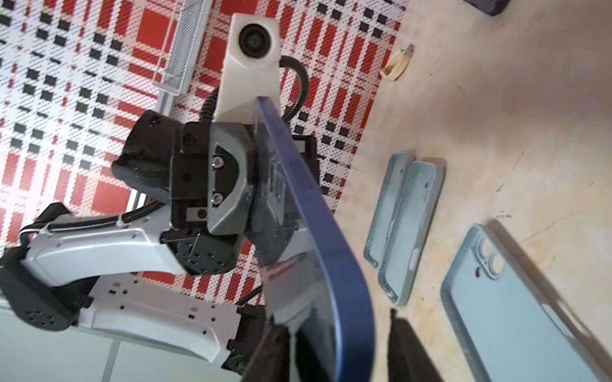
[request] Compute the depth difference, the point at (249, 152) minus the phone at (319, 234).
A) 8.9 centimeters
B) 38.3 centimeters
C) 18.5 centimeters
[reply] A)
[request] Please identify which of the point at (325, 240) and the point at (476, 339) is nearest the camera.
A) the point at (476, 339)
B) the point at (325, 240)
[reply] B)
[request] i need the depth for the point at (566, 362)
A) 18.5 centimeters
B) 1.9 centimeters
C) 8.7 centimeters
D) 4.1 centimeters
[reply] A)
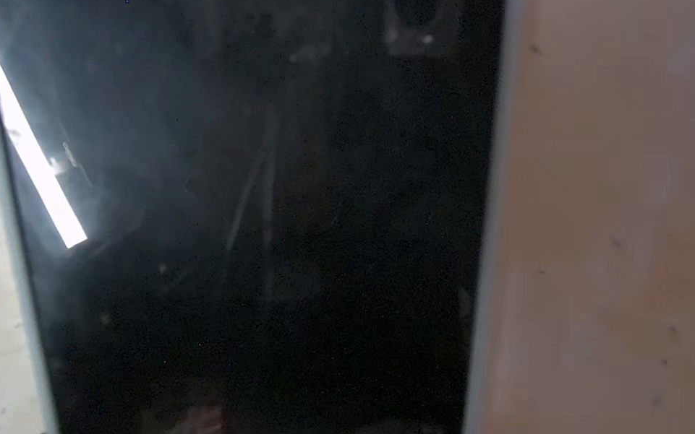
[request] Compute the depth difference, the point at (608, 432) minus the point at (0, 276).
A) 4.4 centimeters
B) 6.8 centimeters
[reply] A)
[request] Please identify which of the point at (644, 139) and the point at (90, 196) is nearest the camera.
A) the point at (90, 196)
B) the point at (644, 139)
[reply] A)
[request] i need the depth for the point at (567, 201)
A) 9.8 centimeters
B) 16.2 centimeters
C) 26.9 centimeters
[reply] A)
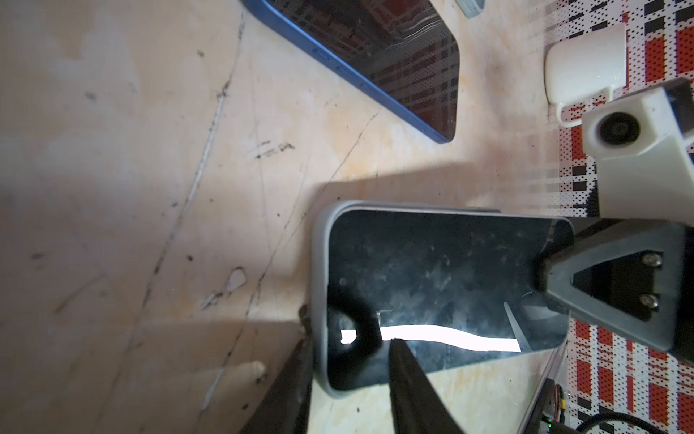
[request] Compute the depth difference, the point at (586, 180) minus the point at (338, 62).
A) 22.3 centimeters
B) 40.6 centimeters
[reply] B)
[request] Please identify which of the point at (179, 103) and the screen at (432, 270) is nearest the camera.
A) the screen at (432, 270)
B) the point at (179, 103)
[reply] B)
[request] i need the depth for the point at (530, 336)
A) 13.8 centimeters
B) 27.7 centimeters
[reply] A)
